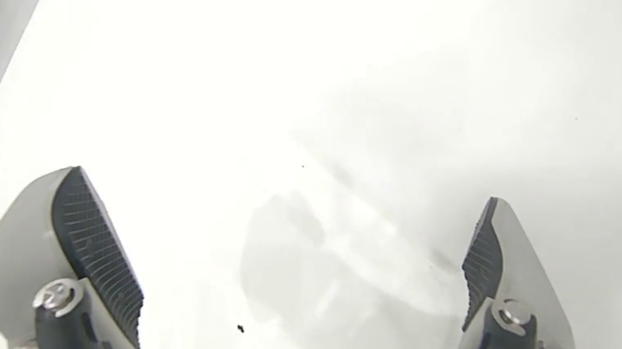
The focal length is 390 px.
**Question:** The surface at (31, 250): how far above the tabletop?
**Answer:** roughly 10.5 centimeters

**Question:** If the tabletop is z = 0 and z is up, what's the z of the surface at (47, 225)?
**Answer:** roughly 10.3 centimeters

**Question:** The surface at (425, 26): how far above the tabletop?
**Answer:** roughly 0.0 centimeters

